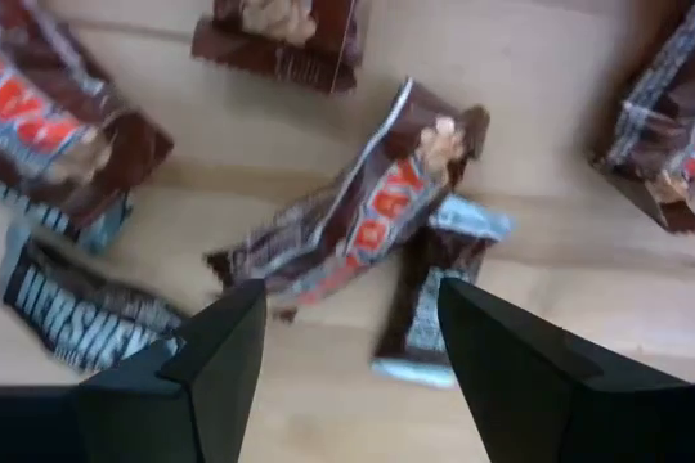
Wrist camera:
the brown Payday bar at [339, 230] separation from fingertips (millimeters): 19
